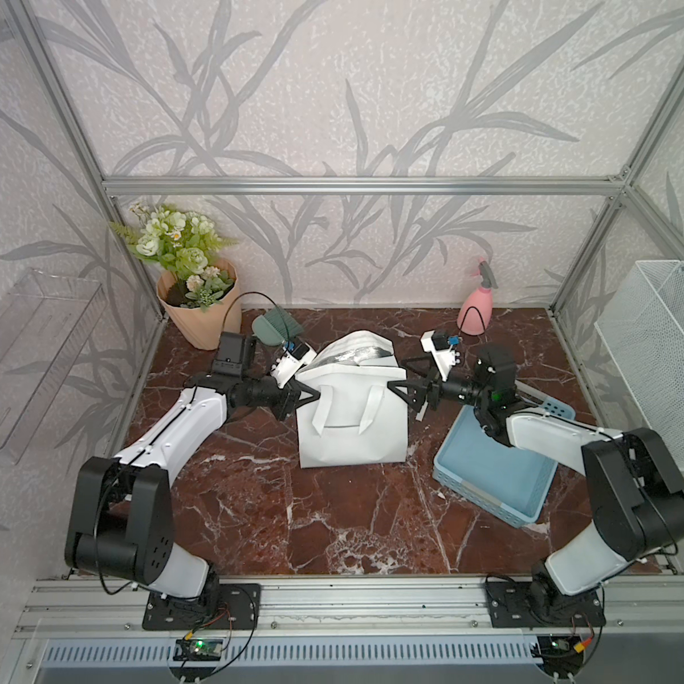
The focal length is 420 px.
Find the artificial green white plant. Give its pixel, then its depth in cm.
(198, 282), 101.2 cm
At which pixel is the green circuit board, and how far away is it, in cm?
(186, 649), 71.4 cm
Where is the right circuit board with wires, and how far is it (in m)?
(565, 652), 0.726 m
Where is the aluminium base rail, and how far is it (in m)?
(313, 625), 0.741 m
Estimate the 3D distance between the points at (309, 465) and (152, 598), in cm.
36.9
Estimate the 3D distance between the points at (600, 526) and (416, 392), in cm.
34.4
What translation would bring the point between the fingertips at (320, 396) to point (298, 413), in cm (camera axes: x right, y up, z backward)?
-4.2, -3.3, 0.6
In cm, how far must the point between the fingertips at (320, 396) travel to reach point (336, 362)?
7.5
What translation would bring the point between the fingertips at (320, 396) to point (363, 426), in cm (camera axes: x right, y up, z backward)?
8.7, -5.9, 0.8
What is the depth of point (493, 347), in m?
1.179
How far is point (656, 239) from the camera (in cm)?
86.5
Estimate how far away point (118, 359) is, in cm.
107.6
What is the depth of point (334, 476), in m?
0.915
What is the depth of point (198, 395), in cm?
60.8
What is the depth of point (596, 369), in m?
1.105
